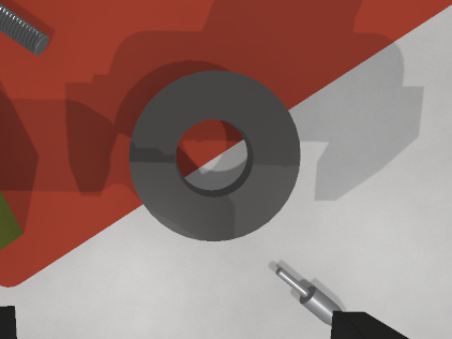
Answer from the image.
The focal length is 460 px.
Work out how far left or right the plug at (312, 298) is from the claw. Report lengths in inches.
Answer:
From here, 2.5 in right.
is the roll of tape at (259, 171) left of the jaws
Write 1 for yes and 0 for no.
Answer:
0
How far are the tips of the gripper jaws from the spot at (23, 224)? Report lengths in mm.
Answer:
I estimate 110 mm.
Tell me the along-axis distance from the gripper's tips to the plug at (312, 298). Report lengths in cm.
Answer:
Something like 7.0 cm.
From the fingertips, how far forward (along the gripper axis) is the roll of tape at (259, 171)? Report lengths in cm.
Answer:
It's 6.2 cm.
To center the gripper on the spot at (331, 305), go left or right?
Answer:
Easy: right.
